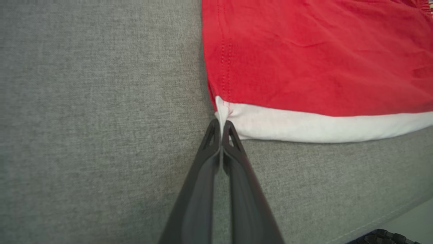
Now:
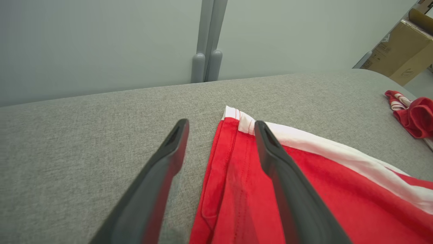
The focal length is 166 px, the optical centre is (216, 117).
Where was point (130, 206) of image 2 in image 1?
on the gripper
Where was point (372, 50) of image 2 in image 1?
out of view
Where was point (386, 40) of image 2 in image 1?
out of view
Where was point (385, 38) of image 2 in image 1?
out of view
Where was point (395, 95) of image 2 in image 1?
out of view
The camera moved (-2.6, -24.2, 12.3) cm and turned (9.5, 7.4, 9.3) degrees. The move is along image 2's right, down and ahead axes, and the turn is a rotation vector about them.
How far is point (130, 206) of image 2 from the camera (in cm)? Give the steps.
Same point in image 1: it moves with the camera, so can't triangulate
Depth ≈ 5.8 cm
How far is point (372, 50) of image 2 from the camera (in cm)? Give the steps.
Same point in image 1: out of view, so can't triangulate
Depth ≈ 77.2 cm
